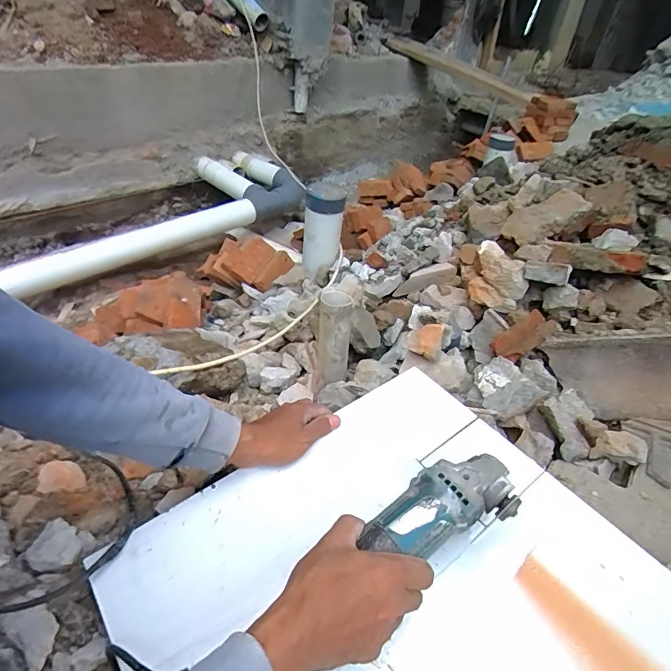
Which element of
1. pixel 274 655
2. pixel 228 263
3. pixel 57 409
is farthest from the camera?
pixel 228 263

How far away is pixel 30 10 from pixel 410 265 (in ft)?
7.593

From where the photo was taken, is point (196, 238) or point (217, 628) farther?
point (196, 238)

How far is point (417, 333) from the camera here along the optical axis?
0.827 meters

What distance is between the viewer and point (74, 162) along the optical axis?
2.129 m

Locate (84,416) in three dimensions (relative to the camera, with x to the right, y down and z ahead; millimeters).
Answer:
(-219, 71, 380)

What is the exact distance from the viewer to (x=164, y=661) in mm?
384

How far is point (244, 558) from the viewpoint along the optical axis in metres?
0.466

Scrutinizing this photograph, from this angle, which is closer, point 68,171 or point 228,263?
point 228,263

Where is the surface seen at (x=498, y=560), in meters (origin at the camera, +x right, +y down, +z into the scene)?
(0.179, 0.247, 0.479)

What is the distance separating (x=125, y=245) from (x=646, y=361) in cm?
248.0

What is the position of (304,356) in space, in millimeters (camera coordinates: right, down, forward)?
(-72, 47, 990)

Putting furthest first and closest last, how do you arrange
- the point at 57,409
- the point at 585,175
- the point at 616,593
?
the point at 585,175
the point at 616,593
the point at 57,409

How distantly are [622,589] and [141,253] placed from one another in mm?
2460

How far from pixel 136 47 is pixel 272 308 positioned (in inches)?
76.47

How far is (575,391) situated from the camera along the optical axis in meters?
0.837

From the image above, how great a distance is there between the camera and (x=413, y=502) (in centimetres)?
43.3

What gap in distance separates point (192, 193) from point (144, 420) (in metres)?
2.553

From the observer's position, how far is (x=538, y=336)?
83.7 cm

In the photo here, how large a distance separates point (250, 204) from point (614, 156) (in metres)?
1.565

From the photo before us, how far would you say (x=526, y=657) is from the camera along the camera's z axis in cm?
42.4

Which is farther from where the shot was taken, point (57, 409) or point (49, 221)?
point (49, 221)

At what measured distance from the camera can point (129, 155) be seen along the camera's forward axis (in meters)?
2.282
